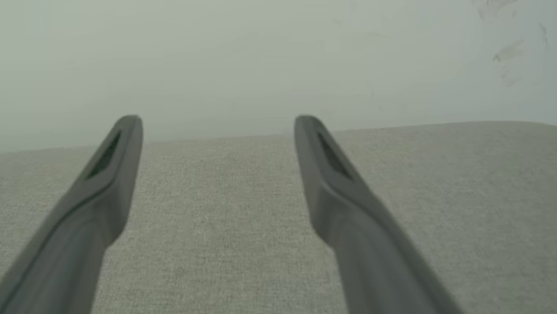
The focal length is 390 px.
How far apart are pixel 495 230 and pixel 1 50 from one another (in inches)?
29.85

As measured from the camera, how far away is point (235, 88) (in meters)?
0.656

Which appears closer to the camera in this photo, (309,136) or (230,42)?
(309,136)

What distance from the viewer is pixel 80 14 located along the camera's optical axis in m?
0.581

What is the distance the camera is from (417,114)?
2.267ft

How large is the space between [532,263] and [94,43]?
0.634 m

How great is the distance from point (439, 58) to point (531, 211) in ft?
1.175

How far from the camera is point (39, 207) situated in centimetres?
36.2

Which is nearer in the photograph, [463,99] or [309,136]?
[309,136]

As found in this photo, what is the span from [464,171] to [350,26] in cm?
30.9

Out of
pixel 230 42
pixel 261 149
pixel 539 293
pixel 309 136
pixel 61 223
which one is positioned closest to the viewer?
pixel 61 223

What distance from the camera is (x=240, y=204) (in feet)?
1.177

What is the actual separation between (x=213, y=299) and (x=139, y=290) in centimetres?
5.4

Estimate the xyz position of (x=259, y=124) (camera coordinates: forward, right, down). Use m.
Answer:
(0.691, -0.035, -0.059)

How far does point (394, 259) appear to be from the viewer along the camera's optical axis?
0.072 meters

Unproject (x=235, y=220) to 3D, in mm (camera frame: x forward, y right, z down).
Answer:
(339, -38, 54)

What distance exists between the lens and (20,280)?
0.060 m

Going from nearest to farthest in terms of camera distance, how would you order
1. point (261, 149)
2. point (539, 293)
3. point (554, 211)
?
point (539, 293), point (554, 211), point (261, 149)

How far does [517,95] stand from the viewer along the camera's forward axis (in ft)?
2.223

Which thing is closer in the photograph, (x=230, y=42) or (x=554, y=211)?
(x=554, y=211)

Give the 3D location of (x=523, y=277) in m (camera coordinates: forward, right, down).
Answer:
(0.293, 0.162, 0.079)

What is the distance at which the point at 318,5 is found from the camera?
1.945ft

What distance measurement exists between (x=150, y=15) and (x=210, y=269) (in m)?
0.459
